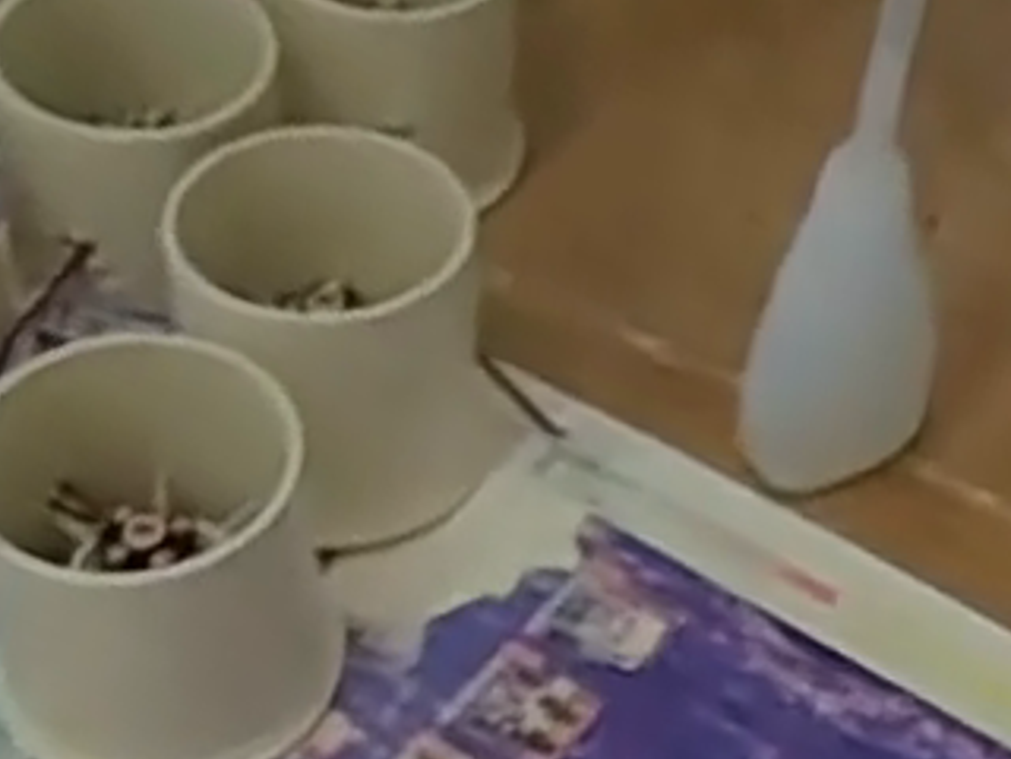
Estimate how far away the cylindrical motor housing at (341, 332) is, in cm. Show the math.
Edge pixels: (333, 127), (333, 553)
True size ≈ 7.5 cm
Apparent size = 553 - 127 = 426 px
Focal length ≈ 2070 px
Depth = focal length × true size / apparent size = 2070 × 7.5 / 426 = 36.4 cm
